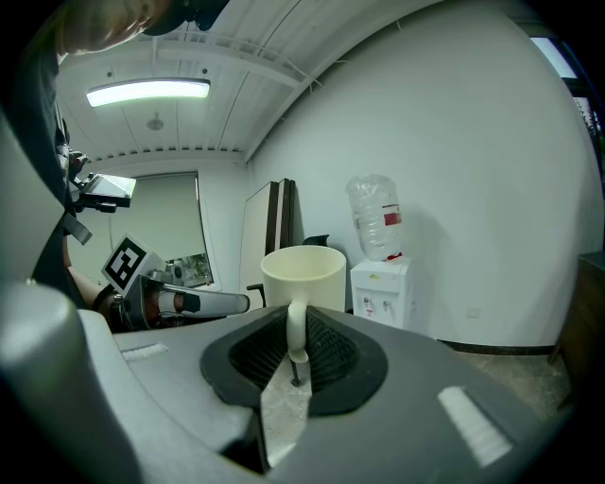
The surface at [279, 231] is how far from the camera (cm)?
about 148.5 centimeters
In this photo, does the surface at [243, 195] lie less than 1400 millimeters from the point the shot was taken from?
no
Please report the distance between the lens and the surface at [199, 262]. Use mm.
about 1993 millimeters
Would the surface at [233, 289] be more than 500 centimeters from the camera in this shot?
no
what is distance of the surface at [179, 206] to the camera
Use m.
about 1.792 meters
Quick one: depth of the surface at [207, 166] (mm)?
about 1955 millimeters
